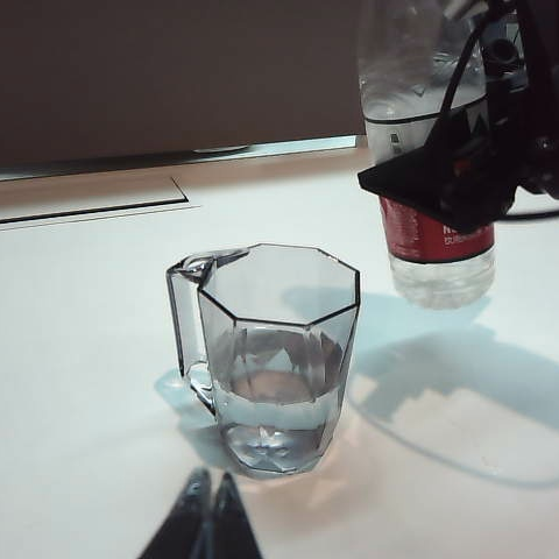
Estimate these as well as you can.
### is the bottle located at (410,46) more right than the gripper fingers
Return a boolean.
true

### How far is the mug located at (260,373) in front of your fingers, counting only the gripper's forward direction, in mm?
129 mm

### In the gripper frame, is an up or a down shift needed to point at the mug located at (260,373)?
down

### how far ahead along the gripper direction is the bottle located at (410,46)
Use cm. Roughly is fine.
24 cm

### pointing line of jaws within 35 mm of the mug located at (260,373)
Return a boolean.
false

